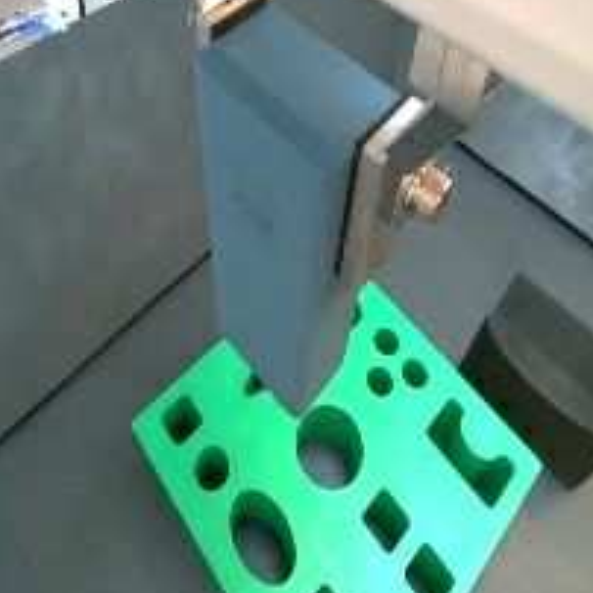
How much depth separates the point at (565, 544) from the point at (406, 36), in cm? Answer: Roughly 27.1 centimetres
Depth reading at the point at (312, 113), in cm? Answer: Roughly 11.8 centimetres
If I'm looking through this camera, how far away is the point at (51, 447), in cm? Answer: Roughly 38.4 centimetres
